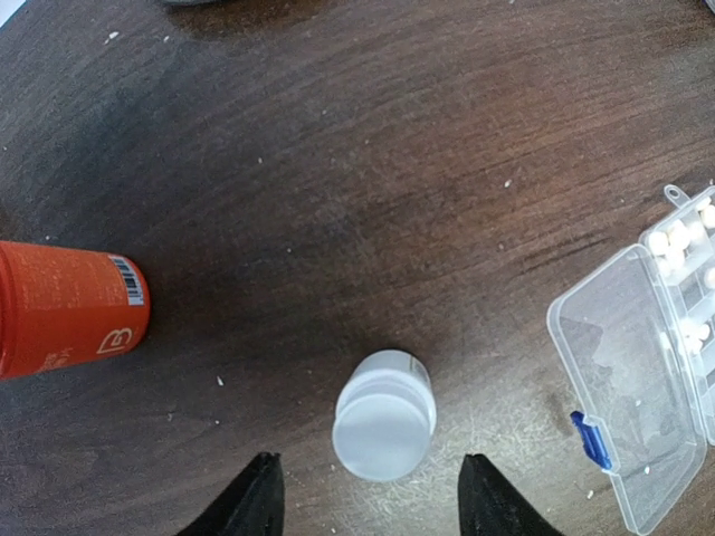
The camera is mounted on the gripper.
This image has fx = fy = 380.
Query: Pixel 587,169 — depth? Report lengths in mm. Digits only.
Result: 152
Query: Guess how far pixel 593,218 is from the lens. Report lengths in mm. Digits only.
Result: 152
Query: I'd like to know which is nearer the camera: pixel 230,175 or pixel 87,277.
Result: pixel 87,277
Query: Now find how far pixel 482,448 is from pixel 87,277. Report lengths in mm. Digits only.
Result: 188
